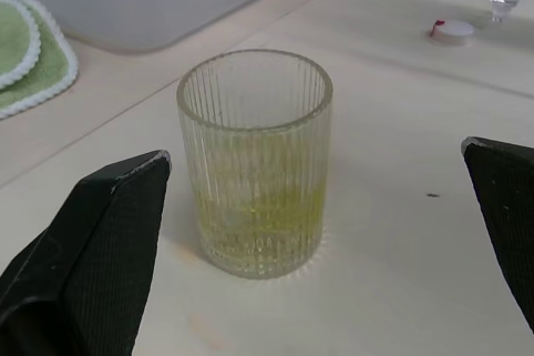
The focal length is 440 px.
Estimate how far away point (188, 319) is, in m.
0.202
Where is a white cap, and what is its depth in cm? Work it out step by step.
Pixel: (450, 32)
Endpoints: (431, 32), (473, 32)
Span in the image = 473 - 431 = 42 px
Physical span ≈ 3.9 cm
Depth = focal length * physical span / span in the image = 440 * 3.9 / 42 = 40.9 cm
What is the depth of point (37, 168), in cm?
29.1
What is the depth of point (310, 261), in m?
0.228
